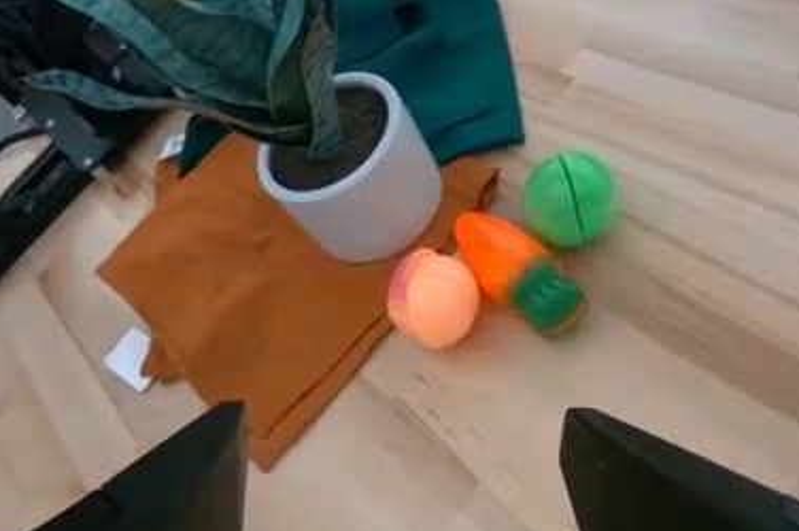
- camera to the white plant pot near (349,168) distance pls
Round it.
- ~40cm.
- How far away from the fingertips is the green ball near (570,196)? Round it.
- ~28cm.
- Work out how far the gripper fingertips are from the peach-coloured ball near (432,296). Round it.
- ~26cm.
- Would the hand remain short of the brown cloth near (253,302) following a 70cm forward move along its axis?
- No.
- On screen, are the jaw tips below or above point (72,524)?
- Above.
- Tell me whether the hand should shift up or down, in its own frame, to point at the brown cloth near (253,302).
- Down.
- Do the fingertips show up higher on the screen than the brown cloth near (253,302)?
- No.
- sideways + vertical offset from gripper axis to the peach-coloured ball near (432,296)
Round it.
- Right by 4cm, down by 6cm.
